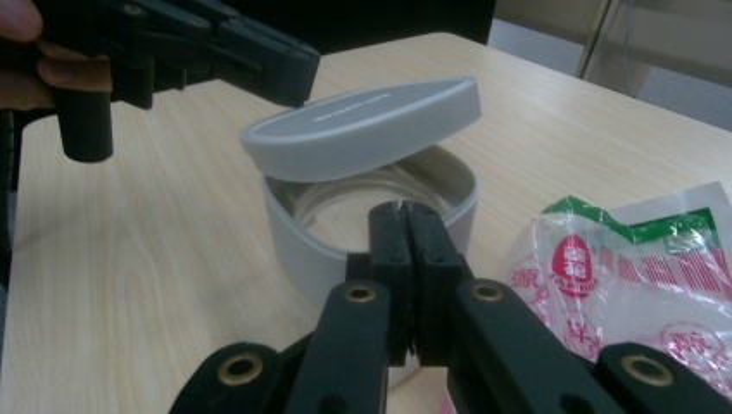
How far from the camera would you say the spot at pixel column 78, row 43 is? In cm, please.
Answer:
Its depth is about 13 centimeters.
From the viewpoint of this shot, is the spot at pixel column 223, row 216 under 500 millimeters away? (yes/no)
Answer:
yes
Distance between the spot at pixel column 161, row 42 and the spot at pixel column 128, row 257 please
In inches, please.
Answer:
About 7 inches, straight-line.
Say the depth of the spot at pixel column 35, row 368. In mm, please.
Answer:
Approximately 193 millimeters.
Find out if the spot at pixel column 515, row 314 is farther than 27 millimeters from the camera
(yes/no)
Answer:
yes
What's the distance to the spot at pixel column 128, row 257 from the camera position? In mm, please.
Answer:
That's 250 millimeters.
